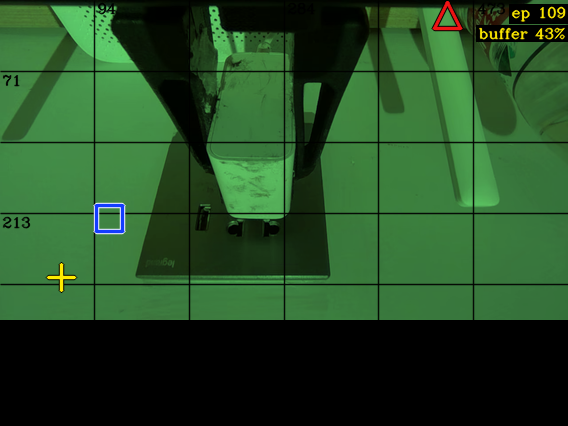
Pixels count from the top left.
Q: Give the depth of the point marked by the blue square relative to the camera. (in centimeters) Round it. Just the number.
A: 15
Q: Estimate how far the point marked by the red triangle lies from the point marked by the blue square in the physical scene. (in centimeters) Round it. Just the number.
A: 19
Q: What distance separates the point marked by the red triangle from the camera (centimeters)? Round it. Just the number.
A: 12
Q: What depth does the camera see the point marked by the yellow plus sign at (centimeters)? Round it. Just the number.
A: 13
